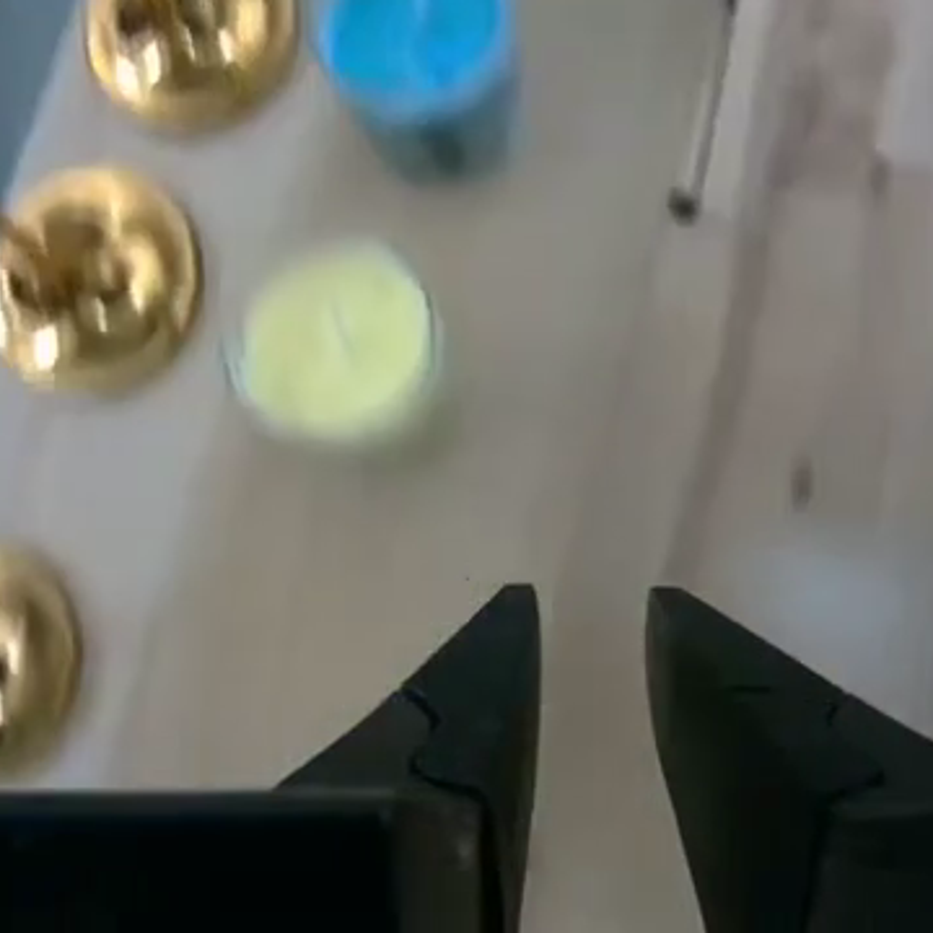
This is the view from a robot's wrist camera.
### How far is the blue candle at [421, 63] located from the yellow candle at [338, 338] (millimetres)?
around 73 mm

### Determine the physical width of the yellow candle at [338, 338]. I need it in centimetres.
around 5.0 cm

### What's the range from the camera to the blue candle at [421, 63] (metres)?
around 0.209 m

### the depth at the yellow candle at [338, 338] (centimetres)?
around 20.1 cm

